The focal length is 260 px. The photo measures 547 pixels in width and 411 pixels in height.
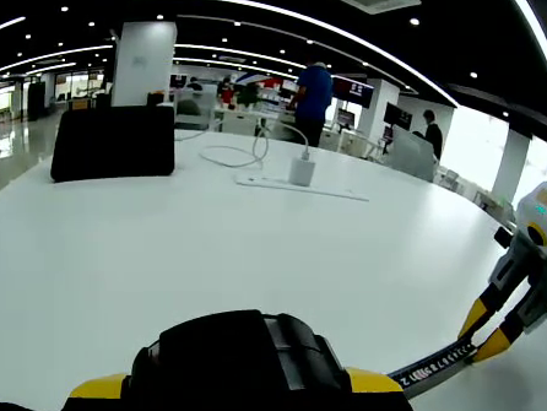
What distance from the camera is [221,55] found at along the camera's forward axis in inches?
216.38

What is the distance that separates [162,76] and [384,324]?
5330mm

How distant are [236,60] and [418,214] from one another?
628.5 centimetres

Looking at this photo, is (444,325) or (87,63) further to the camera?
(87,63)

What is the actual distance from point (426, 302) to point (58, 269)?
384 mm

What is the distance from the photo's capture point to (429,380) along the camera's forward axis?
142 mm

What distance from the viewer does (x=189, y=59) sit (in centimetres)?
535.3

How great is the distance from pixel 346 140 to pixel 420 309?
13.561ft

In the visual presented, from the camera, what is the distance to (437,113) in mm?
5107

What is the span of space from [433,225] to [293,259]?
1.494ft

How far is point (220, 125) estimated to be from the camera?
10.485 ft

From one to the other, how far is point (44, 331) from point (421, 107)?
23.606ft

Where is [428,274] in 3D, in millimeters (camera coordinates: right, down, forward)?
(222, 86, 313)

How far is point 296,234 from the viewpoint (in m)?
0.33

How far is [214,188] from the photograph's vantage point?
0.41 m

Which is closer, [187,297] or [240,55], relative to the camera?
[187,297]

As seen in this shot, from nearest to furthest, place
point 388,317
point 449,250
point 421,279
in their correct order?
point 388,317, point 421,279, point 449,250

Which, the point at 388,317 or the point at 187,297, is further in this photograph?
the point at 388,317

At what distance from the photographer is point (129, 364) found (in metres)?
0.12

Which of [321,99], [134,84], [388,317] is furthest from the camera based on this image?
[134,84]

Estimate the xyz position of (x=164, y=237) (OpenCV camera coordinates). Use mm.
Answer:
(-114, 31, 256)

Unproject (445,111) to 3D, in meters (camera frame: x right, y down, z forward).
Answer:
(4.076, -2.394, 4.906)

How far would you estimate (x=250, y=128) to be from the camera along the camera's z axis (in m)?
3.43
